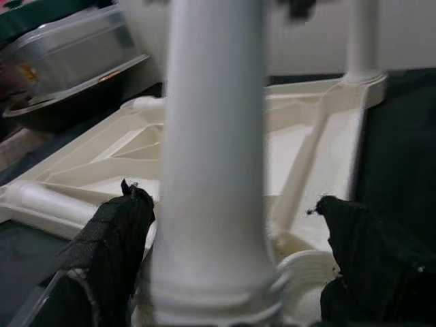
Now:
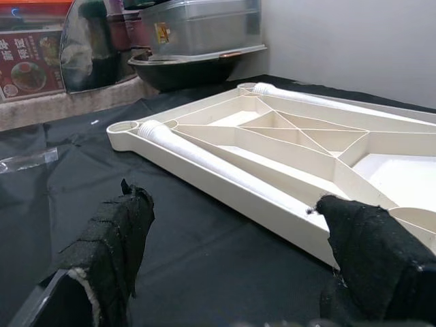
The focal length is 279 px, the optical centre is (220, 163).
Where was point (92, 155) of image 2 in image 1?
out of view
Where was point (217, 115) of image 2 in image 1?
[103, 146]
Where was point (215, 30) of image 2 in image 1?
[84, 55]
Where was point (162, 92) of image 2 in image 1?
[57, 134]
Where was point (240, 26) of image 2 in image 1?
[110, 44]
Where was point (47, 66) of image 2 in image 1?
out of view
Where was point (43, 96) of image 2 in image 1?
out of view
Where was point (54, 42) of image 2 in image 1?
out of view
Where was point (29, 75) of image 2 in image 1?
out of view
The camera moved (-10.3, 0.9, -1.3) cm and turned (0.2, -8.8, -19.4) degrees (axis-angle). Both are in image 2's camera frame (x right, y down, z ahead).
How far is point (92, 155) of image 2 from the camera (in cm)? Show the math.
Match in image 1: out of view, so can't triangulate
Depth by eye ~ 42.7 cm
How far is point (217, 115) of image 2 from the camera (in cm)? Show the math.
Match in image 1: (103, 146)
Lens distortion: small
With the camera's turn undone = (103, 146) rotated by (-0.2, 8.8, 19.4) degrees = (161, 119)
Disparity in x = 161 - 217 = -56 px
Pixels from centre = 161 - 220 = -59 px
Depth = (focal length * move right - pixels from centre * move ahead) / disparity = (279 * (-10.3) - (-59) * (-1.3)) / (-56) = (-2873.7 - 76.7) / (-56) = -2950.4 / (-56) = 52.7 cm
